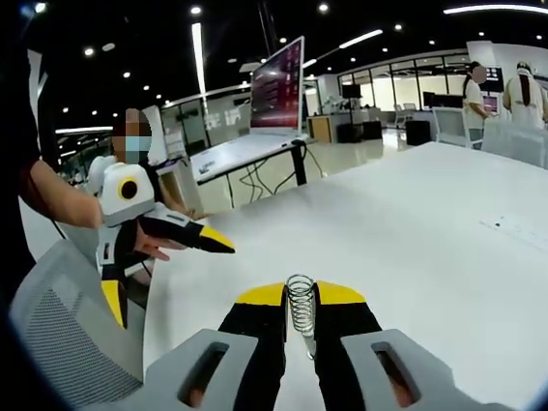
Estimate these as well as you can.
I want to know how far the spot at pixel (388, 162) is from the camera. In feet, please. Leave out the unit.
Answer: 2.0
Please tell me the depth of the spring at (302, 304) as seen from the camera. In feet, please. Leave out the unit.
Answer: 0.4
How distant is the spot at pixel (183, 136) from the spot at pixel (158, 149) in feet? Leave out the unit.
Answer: 2.5
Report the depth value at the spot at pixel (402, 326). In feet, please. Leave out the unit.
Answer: 0.5
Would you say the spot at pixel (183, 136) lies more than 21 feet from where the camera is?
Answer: nope
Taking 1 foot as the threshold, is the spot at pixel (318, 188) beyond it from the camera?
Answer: yep
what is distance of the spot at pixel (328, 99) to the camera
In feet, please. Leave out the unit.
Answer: 16.0
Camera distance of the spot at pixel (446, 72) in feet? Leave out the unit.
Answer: 9.7
